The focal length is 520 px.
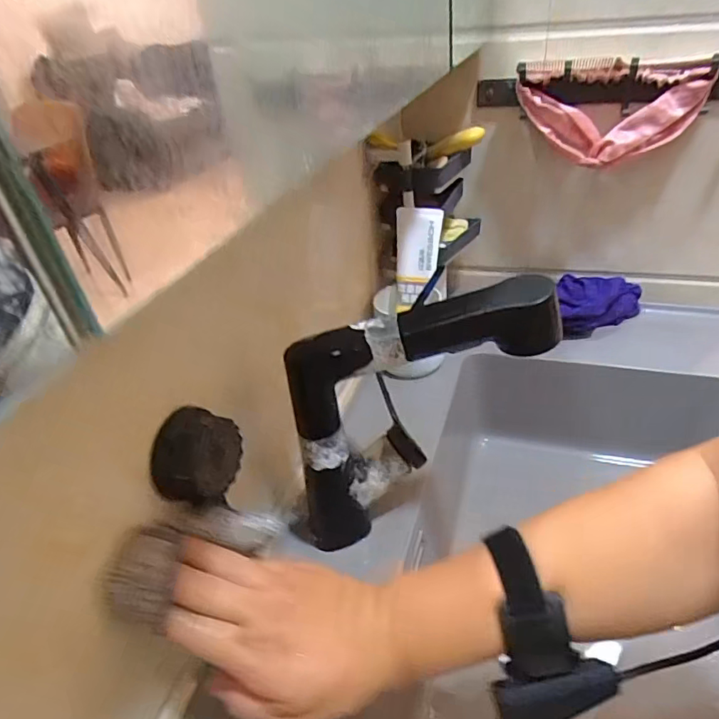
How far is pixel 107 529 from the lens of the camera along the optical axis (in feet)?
0.918

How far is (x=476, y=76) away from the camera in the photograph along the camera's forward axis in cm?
65.7

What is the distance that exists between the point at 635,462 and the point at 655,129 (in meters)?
0.402

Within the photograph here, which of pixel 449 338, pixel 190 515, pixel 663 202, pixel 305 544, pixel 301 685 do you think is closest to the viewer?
pixel 301 685

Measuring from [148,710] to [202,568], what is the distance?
96 millimetres

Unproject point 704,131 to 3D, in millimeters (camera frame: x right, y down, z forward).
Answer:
(394, -260, 576)

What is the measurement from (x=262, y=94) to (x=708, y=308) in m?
0.722

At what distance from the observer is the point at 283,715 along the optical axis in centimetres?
27.8

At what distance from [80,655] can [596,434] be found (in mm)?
598

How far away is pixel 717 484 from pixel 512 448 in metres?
0.455

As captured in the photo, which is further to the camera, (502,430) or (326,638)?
(502,430)

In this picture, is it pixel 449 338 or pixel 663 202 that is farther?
pixel 663 202

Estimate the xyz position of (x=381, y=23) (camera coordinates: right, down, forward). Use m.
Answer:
(0.032, -0.447, 0.720)

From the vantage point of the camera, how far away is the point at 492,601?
27.4 cm

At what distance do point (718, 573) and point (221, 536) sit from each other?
0.276m

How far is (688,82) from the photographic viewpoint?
1.798 ft

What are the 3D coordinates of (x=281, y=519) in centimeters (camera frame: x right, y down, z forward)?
(-7.0, 14.7, 47.5)

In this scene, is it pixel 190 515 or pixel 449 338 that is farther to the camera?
pixel 449 338

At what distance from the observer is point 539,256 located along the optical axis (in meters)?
0.746

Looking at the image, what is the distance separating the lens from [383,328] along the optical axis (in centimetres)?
35.5

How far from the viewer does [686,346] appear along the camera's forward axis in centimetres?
63.2

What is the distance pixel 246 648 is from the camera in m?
0.283

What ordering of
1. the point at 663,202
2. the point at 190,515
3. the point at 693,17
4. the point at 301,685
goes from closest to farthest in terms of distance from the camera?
the point at 301,685 < the point at 190,515 < the point at 693,17 < the point at 663,202
